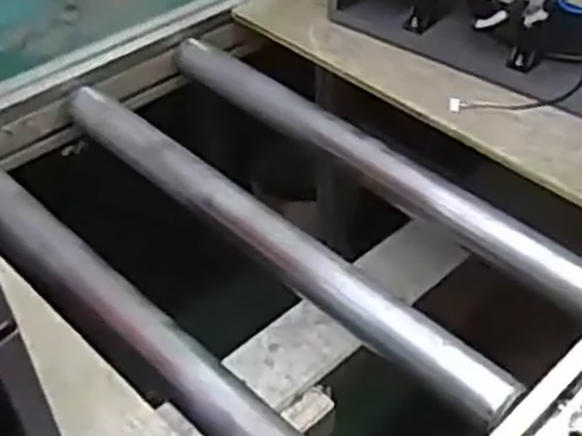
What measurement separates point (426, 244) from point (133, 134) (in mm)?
369

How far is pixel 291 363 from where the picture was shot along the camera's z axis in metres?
0.904

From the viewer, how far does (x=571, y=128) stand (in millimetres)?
823

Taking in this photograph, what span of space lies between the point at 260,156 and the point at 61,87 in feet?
2.463

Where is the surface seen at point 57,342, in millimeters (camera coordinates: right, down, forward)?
(-179, 96, 644)

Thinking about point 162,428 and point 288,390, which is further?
point 288,390

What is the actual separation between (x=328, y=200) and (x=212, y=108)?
33.3 cm

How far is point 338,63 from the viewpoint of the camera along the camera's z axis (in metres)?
0.919

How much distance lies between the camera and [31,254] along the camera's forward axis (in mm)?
728

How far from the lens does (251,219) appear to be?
0.767 meters

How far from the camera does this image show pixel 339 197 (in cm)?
145.0

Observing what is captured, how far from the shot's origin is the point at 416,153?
48.79 inches

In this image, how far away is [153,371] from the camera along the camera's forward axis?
637 mm

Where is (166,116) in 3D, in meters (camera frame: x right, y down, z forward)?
(-0.244, -0.200, 1.626)

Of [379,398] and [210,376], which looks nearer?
[210,376]

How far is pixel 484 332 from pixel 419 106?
0.610 m

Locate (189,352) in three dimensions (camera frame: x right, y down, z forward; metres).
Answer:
(-0.081, 0.108, 0.662)

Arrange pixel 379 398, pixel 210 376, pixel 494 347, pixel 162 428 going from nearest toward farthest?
pixel 162 428
pixel 210 376
pixel 379 398
pixel 494 347

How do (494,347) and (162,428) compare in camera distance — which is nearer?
(162,428)

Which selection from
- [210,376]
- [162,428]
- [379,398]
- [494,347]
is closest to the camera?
[162,428]

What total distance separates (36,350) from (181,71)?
44.8cm

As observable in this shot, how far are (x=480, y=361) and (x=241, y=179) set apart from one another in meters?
1.086

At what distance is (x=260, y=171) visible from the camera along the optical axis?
1664 mm
